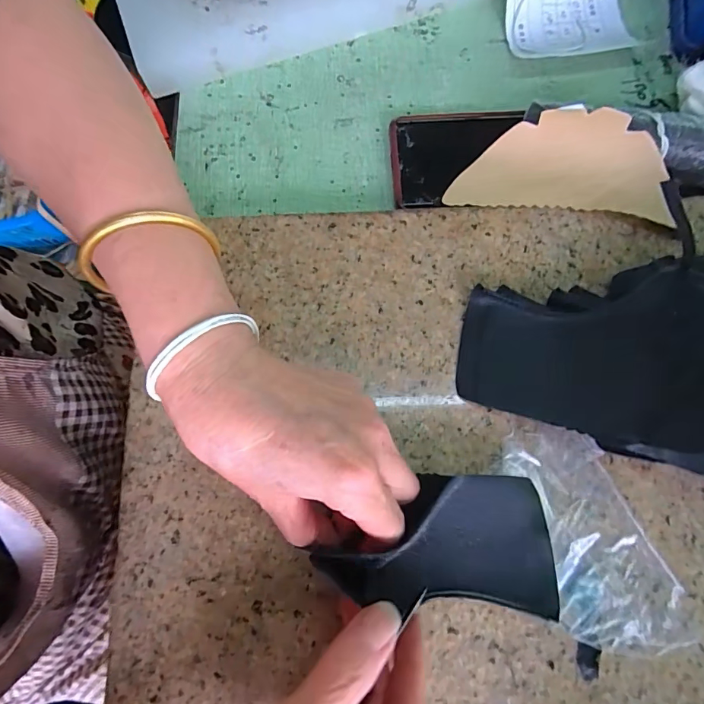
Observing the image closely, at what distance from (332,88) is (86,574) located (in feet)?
1.219

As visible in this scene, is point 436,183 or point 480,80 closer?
point 436,183

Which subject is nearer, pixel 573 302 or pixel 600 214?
pixel 573 302

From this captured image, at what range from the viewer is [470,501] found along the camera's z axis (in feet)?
0.715

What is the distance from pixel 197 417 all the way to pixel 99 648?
0.309 m

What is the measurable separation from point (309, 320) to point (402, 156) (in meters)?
0.138

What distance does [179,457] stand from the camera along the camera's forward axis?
23.7cm

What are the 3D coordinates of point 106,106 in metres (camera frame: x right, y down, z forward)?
(-0.111, -0.110, 0.192)

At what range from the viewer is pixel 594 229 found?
0.883 feet

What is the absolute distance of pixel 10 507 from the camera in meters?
0.182

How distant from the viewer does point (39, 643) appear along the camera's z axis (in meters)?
0.231

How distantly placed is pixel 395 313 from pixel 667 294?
0.139 m

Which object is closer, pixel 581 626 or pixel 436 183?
pixel 581 626

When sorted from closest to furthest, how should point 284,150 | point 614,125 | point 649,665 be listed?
point 649,665, point 614,125, point 284,150

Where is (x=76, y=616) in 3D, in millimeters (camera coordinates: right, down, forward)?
(-196, 188, 303)

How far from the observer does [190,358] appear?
16.7 cm

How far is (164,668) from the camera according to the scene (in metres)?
0.212

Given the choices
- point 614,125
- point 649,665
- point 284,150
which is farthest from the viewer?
point 284,150

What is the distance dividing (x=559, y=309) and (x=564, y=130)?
4.69 inches

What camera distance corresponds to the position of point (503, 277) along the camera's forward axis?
0.262 m

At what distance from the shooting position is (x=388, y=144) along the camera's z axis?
312mm

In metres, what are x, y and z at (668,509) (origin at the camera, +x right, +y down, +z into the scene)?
(0.170, 0.085, 0.229)

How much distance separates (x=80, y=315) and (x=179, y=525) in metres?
0.183
